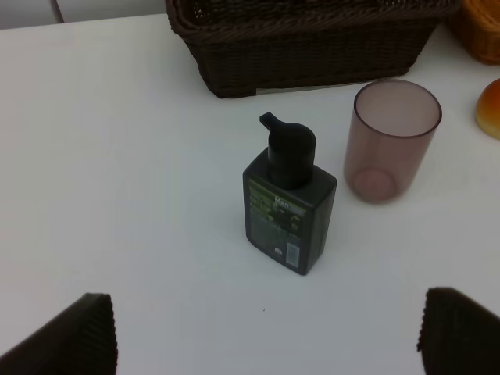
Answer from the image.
Which of the cup or the green bottle @ (x=287, y=207) would a wiper moving downward from the image's top border reach sooner? Answer in JSON. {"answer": "the cup"}
From the camera's view, which of right or left makes the statement 'the cup lies to the ___ of the green bottle @ (x=287, y=207)' true? Answer in JSON. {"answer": "right"}
Which way, left or right, should you tell someone standing in front of the camera and facing it to turn so the cup is straight ahead? Answer in JSON. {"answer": "left"}
